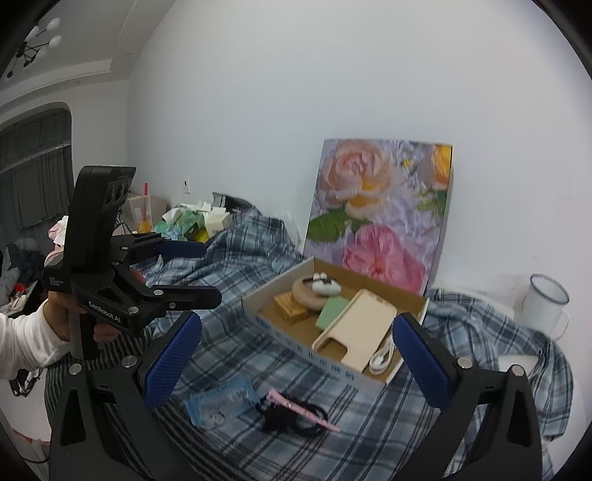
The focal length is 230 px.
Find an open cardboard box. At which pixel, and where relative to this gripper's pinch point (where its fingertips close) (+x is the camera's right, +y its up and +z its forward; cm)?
(314, 357), offset (2.3, -9.8, 12.6)

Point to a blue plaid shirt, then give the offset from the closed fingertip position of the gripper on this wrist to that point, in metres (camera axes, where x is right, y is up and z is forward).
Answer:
(240, 273), offset (-0.115, -0.019, 0.334)

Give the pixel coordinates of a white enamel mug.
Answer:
(545,305)

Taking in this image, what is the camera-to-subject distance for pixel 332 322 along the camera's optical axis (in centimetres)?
30.0

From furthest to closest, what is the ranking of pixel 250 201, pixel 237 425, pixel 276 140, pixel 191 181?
1. pixel 191 181
2. pixel 250 201
3. pixel 276 140
4. pixel 237 425

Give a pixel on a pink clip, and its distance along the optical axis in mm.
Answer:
(296, 407), 192 mm

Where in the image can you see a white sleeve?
(25, 344)

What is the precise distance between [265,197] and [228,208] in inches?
5.56

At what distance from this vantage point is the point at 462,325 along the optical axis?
0.246m

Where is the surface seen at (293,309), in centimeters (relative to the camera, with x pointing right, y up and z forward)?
(-0.2, -9.7, 34.7)

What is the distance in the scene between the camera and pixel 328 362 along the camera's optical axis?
0.241 m

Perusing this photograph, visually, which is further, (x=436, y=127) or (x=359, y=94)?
(x=359, y=94)

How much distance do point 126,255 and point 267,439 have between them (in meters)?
0.227

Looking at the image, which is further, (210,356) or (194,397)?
(210,356)

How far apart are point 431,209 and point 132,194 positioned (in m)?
2.677

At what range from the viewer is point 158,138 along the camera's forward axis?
121.6 cm

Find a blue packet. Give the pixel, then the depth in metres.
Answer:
(221, 401), 0.184 metres

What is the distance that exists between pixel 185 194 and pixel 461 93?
48.90 inches

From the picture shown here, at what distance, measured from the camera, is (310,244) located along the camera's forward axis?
21.19 inches

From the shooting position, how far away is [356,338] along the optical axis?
11.39 inches

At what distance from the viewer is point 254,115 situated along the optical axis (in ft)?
2.138

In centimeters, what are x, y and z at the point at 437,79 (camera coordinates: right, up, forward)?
(29.9, 35.3, 30.8)

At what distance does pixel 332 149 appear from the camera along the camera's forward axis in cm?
49.2
